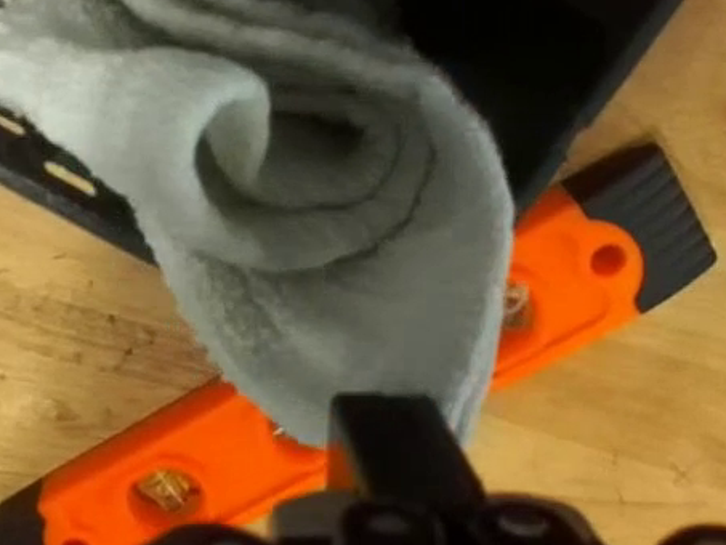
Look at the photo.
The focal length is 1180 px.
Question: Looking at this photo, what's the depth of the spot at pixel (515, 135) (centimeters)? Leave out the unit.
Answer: 20.5

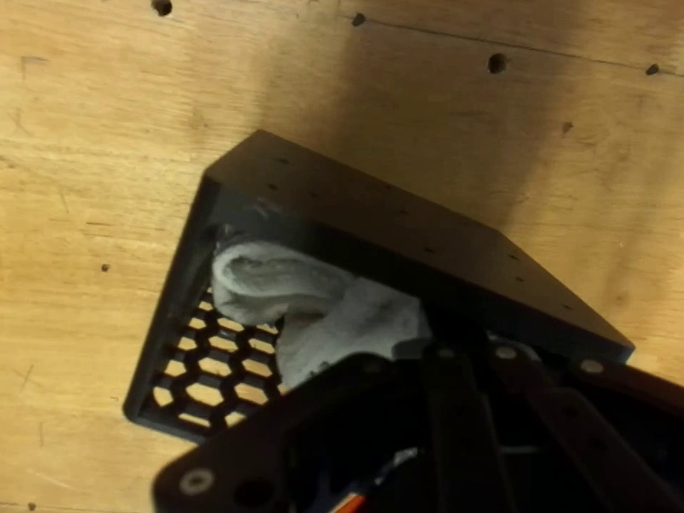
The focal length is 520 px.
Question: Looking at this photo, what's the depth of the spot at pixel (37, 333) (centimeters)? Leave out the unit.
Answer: 29.2

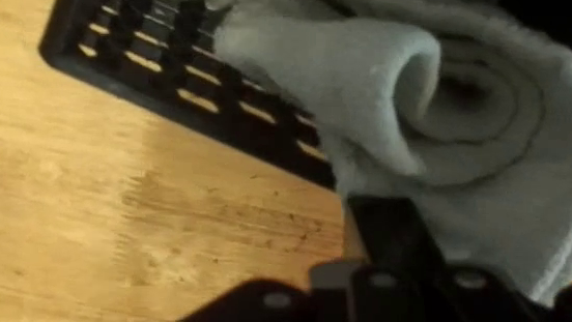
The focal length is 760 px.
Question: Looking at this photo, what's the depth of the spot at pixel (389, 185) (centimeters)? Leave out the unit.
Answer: 16.6

